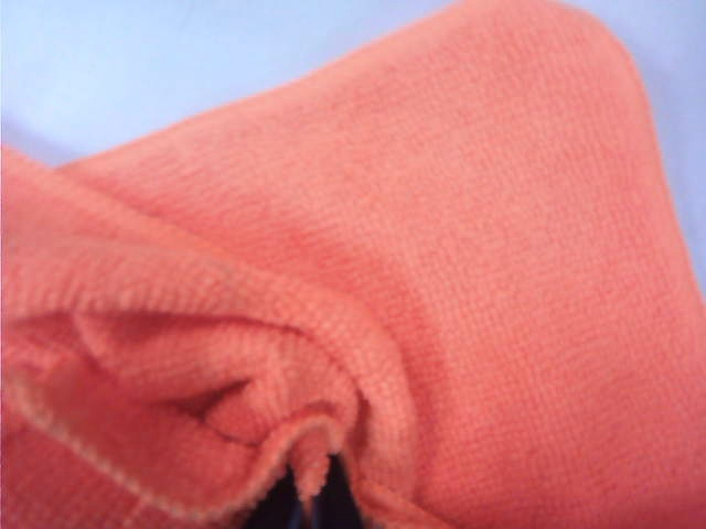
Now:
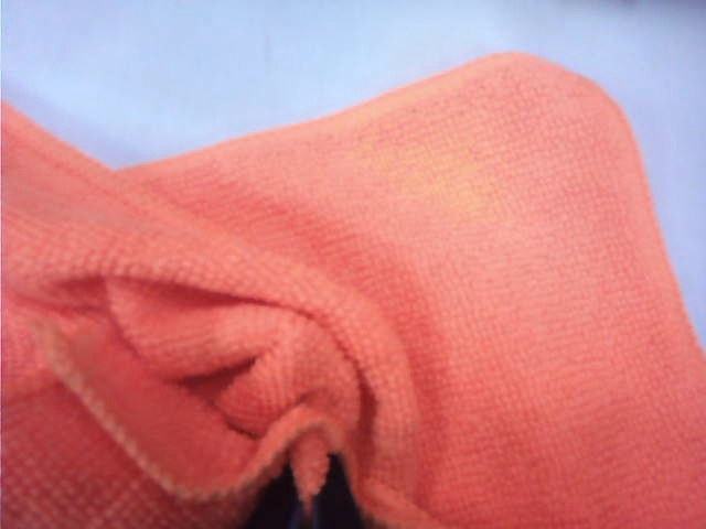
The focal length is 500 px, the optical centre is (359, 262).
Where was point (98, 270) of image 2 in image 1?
moved
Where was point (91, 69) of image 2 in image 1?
out of view
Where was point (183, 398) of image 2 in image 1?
moved
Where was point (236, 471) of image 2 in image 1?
moved
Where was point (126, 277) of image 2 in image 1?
moved
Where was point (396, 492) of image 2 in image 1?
moved
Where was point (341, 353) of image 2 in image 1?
moved
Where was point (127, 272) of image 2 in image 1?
moved
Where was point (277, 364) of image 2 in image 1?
moved
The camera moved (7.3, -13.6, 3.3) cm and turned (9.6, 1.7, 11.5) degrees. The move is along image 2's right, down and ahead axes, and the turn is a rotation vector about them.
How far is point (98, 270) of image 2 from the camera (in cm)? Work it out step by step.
Match in image 1: it moved, so can't triangulate
Estimated depth ≈ 9.0 cm
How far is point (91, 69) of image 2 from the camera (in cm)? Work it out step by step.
Match in image 1: out of view, so can't triangulate
Estimated depth ≈ 12.3 cm
